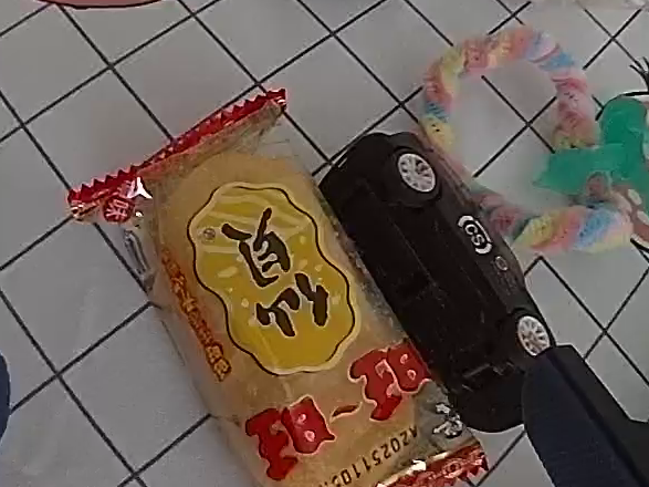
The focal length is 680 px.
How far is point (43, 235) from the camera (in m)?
0.162
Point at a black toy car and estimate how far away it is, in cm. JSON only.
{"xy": [443, 271], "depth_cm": 14.3}
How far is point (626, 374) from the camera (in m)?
0.165
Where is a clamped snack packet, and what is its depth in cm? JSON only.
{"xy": [333, 411], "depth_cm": 12.9}
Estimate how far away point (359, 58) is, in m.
0.197
